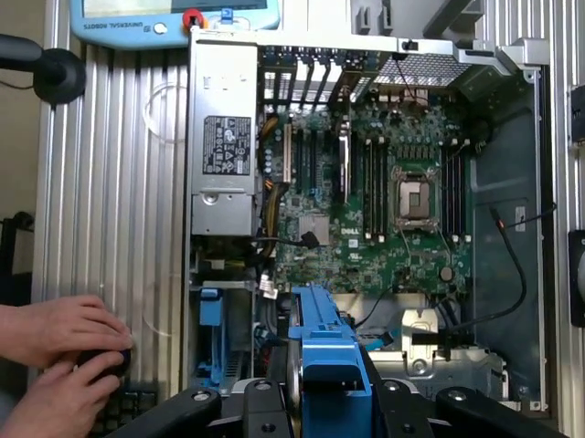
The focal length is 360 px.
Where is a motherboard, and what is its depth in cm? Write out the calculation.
Position in the image: (377, 172)
Edges: (365, 104), (369, 294)
Apparent size = sqrt((369 - 365)^2 + (294 - 104)^2) = 190 px
Real size ≈ 29.1 cm
Depth = focal length * real size / apparent size = 360 * 29.1 / 190 = 55.1 cm
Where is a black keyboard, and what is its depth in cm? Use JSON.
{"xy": [129, 401], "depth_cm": 49.6}
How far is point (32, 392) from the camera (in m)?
0.430
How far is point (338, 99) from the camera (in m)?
0.512
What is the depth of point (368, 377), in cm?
10.5
